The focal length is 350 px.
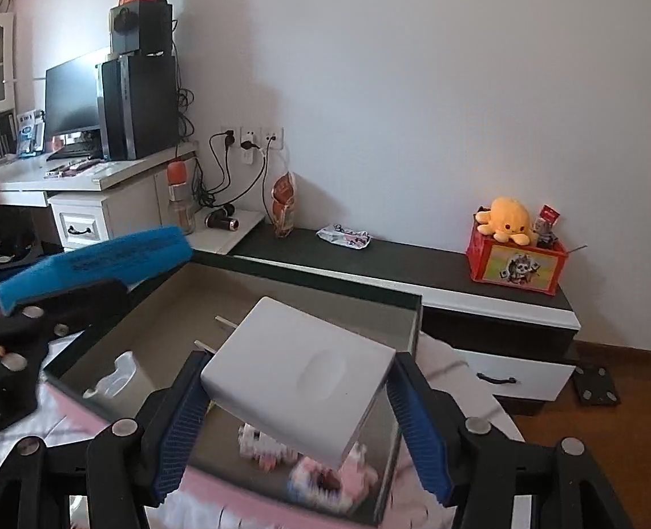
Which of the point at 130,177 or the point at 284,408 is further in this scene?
the point at 130,177

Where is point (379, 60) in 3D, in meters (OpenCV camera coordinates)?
(0.193, -0.683, 1.031)

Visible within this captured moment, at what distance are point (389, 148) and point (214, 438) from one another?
3.652ft

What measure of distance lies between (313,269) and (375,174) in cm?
41.4

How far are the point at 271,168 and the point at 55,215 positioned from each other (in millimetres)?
823

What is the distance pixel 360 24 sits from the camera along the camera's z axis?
3.226 ft

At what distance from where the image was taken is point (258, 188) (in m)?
1.33

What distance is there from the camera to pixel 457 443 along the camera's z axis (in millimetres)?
71

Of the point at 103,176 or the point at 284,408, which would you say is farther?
the point at 103,176

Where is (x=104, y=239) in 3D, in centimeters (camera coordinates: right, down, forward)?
(-68.4, -8.2, 94.1)

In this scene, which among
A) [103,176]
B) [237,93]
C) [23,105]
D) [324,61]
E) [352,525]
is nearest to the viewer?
[352,525]

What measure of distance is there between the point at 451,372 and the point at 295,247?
0.95 m

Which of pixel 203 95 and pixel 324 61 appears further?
pixel 203 95

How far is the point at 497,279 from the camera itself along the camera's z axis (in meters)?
1.07

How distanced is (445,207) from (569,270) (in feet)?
2.01

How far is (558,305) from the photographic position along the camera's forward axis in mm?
987

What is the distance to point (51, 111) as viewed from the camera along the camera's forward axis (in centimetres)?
119.9

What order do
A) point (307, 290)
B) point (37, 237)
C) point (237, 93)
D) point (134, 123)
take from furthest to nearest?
point (37, 237) > point (237, 93) > point (134, 123) > point (307, 290)

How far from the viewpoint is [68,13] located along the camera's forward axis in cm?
109.1

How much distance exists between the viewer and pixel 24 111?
142.1 cm

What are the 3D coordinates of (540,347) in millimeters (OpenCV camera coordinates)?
(706, 263, 974)

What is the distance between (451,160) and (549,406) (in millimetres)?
1008

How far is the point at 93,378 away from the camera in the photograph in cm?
26.3
